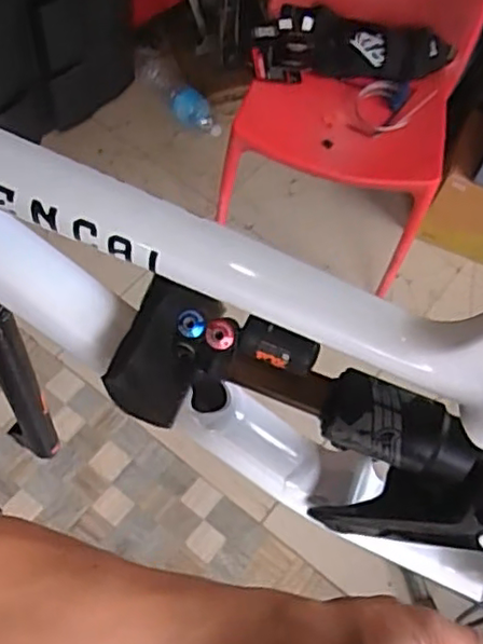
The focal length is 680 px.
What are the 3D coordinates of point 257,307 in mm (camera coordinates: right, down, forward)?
(10, -8, 421)

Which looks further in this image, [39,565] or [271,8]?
[271,8]

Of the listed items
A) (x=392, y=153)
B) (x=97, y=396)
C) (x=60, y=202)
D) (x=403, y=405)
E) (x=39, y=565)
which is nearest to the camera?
(x=39, y=565)

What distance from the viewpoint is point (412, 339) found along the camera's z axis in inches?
16.09

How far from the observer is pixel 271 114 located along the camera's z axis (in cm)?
137.7

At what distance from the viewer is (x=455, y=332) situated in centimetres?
39.7

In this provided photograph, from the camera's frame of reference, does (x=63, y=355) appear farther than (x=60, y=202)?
Yes

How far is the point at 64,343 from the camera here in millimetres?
520

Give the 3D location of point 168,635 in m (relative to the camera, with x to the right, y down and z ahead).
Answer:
(-0.040, 0.174, 0.365)

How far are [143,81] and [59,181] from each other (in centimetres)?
165.2

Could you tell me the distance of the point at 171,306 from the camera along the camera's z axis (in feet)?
1.690

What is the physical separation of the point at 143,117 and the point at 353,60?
2.183ft

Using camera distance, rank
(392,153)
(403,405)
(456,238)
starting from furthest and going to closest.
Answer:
1. (456,238)
2. (392,153)
3. (403,405)

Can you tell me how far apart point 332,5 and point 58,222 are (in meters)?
1.268

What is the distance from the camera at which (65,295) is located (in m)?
0.510

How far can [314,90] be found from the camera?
55.38 inches

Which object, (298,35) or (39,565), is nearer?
(39,565)

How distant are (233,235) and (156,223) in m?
0.049

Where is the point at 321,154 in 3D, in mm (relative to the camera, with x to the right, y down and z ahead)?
(158, -329, 1366)

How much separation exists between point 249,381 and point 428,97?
108.2 centimetres

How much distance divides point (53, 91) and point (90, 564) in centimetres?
154.4

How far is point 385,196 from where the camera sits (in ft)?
5.467

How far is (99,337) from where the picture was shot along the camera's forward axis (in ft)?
1.707
